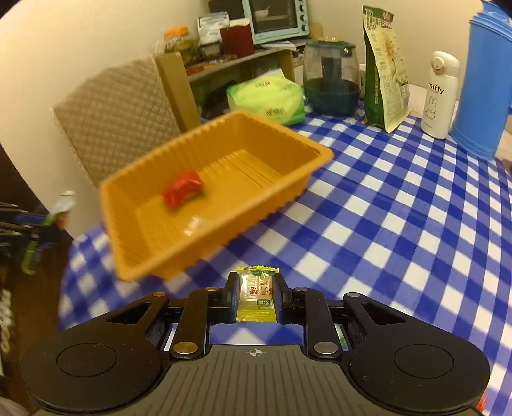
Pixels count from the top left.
Question: Dragging both straight at the camera, does the red snack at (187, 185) reach it after the small yellow candy packet at (255, 301)?
Answer: Yes

Question: Sorting the small yellow candy packet at (255, 301) and the red snack by pixel row counted from the top, smallest first, which ends up first in the list: the red snack or the small yellow candy packet at (255, 301)?
Answer: The red snack

Question: Is the orange tray at (253, 165) less likely than the red snack to fit entirely within the robot hand?
Answer: Yes

Question: Suppose a sound pulse were emitted from the camera. Which would it hit sooner, the small yellow candy packet at (255, 301) or the red snack?
Answer: The small yellow candy packet

Question: If someone subtracted the length of the orange tray at (253, 165) from the length of the red snack and got a negative number, did they make an error?
Answer: No

